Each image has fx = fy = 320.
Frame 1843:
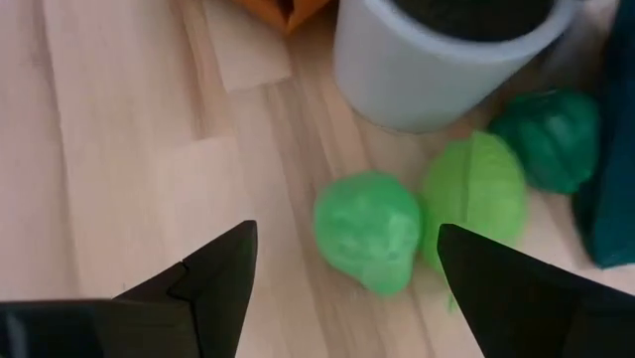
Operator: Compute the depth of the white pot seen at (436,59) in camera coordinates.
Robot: Around 12.7 cm.
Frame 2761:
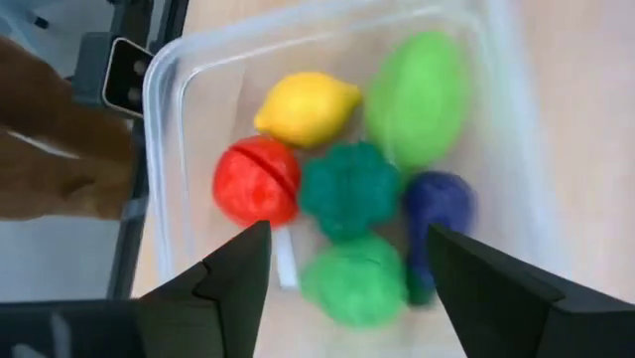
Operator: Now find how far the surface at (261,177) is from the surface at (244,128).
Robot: Around 7.7 cm.
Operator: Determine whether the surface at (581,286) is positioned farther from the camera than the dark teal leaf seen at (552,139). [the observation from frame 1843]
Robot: Nope
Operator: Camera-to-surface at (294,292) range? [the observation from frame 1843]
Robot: 16.8 cm or so.
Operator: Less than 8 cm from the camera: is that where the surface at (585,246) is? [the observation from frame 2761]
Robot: Nope
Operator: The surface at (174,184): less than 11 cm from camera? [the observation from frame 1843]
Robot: Nope
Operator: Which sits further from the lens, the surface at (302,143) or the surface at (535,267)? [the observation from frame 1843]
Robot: The surface at (302,143) is deeper.
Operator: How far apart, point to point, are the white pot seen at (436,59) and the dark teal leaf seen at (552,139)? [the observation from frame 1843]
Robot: Best guess: 7.9 cm.
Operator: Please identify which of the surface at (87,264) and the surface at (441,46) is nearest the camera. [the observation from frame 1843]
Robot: It looks like the surface at (441,46) is nearer.
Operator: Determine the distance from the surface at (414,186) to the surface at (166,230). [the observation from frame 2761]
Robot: It's about 17.1 cm.
